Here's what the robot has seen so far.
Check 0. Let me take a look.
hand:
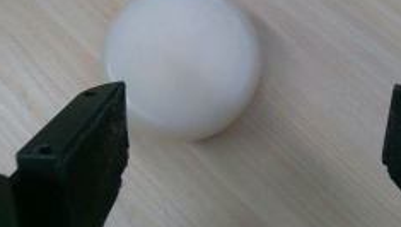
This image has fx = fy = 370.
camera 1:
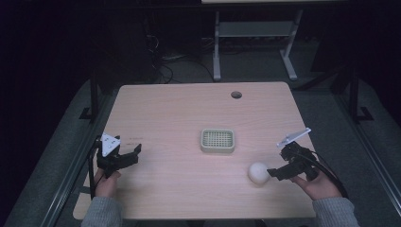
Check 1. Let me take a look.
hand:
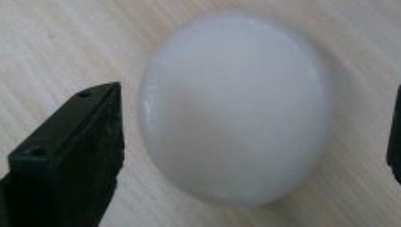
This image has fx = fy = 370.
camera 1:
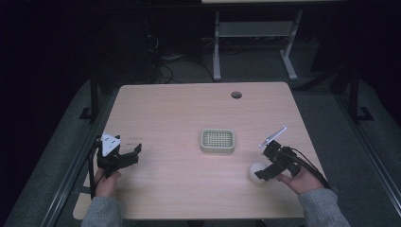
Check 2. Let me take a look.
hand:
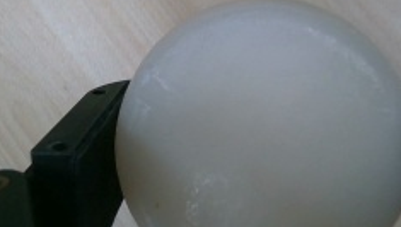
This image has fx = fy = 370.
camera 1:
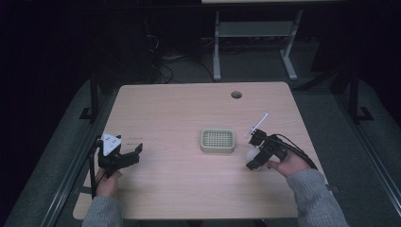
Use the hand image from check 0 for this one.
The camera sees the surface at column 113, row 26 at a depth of 5.8 inches.
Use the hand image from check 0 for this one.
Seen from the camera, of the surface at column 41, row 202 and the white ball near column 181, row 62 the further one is the white ball near column 181, row 62.
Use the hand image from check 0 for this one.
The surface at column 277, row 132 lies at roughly 6.9 inches from the camera.
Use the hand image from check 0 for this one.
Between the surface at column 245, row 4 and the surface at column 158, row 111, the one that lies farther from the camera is the surface at column 245, row 4.
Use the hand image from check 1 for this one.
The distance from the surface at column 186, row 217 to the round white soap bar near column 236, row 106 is 2.4 inches.
